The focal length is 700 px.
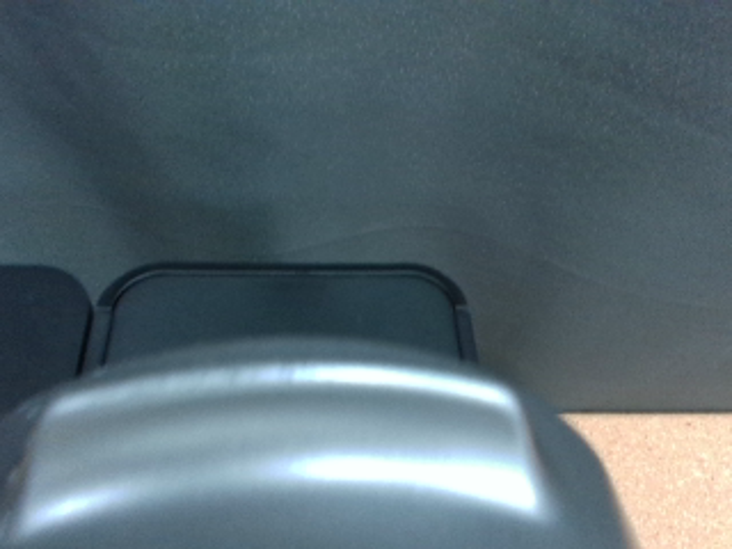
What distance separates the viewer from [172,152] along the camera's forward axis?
1.064 feet

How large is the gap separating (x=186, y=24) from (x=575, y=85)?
0.159 metres

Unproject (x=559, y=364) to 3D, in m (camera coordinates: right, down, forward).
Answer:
(0.127, 0.064, 0.492)

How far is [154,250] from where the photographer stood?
394mm

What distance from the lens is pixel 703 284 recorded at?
0.385m

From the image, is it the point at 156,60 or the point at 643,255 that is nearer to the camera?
the point at 156,60

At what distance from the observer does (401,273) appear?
0.239 metres

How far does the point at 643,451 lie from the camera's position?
544 mm

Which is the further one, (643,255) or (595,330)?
(595,330)

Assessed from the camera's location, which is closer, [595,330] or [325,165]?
[325,165]

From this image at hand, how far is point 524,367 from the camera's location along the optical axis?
505 mm

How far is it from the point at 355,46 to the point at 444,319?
12.5 centimetres

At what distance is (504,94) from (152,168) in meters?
0.168

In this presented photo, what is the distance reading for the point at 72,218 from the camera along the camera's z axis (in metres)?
0.379

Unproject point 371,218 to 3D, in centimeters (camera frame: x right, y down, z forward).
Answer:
(-0.3, -3.0, 37.9)

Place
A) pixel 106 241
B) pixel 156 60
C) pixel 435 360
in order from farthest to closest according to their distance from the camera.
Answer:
1. pixel 106 241
2. pixel 156 60
3. pixel 435 360

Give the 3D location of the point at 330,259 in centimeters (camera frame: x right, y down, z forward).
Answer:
(-2.7, -0.8, 40.3)

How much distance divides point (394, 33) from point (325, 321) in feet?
0.421

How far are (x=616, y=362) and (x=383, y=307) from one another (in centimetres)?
30.0

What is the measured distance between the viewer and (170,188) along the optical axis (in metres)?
0.346

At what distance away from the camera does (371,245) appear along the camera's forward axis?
0.398 meters

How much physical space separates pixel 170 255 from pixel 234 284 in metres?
0.181

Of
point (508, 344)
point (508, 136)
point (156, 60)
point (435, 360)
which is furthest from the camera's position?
point (508, 344)
